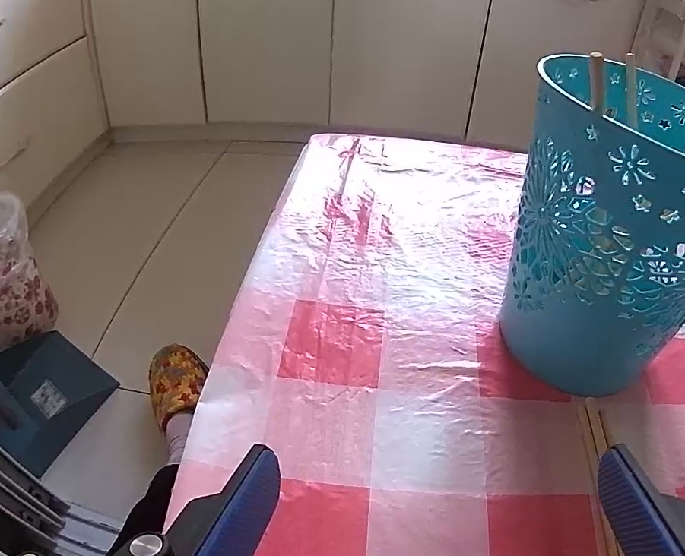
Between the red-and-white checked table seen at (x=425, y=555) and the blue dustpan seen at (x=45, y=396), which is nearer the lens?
the red-and-white checked table
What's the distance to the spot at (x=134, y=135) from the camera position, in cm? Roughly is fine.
roughly 136 cm
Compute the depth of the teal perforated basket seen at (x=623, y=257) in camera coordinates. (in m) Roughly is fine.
roughly 0.17 m
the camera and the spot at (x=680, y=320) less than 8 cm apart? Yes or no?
no
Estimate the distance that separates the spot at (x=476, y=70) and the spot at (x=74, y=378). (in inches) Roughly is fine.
roughly 44 in
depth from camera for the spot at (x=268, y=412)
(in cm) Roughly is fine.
roughly 23 cm
